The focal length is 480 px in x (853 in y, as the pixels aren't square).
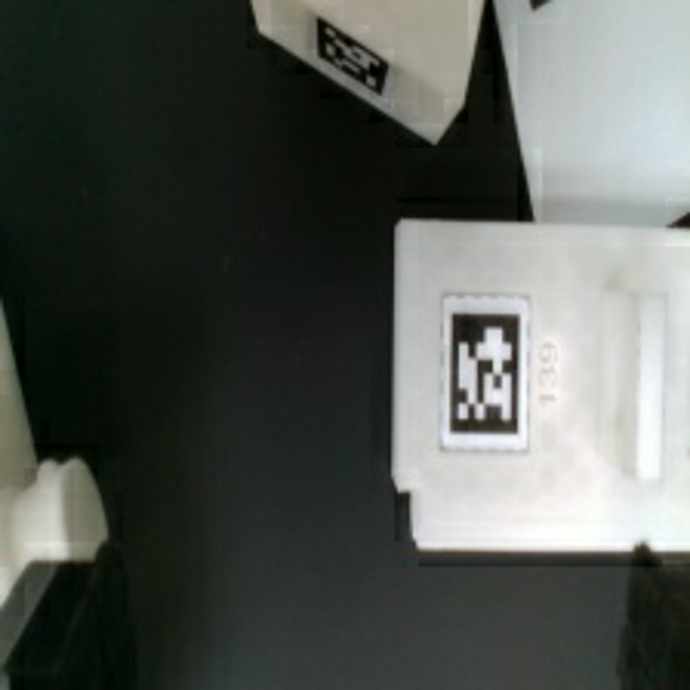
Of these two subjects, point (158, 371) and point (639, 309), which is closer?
point (639, 309)

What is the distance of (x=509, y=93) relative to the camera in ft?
0.499

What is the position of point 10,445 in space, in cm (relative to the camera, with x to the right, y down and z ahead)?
(-9.5, 1.7, 13.6)

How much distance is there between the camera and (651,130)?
154mm

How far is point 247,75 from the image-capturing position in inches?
5.85

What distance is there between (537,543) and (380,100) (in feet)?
0.285

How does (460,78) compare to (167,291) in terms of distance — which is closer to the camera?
(460,78)

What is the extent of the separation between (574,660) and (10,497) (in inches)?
6.58

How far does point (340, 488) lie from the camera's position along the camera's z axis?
153 mm

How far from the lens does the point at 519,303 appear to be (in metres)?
0.141

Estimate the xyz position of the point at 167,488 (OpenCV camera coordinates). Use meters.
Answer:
(-0.056, 0.026, 0.150)

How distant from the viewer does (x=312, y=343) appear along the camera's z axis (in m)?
0.151

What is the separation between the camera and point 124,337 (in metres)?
0.149

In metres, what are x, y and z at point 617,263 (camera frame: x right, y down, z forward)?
(0.078, -0.012, 0.142)

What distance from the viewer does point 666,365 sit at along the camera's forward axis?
5.63 inches

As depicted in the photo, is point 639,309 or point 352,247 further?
point 352,247

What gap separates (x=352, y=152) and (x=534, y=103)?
5.8 centimetres

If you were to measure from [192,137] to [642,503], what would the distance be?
5.80 inches

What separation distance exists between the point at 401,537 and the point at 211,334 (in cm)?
7.0

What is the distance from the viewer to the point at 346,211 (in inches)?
5.94
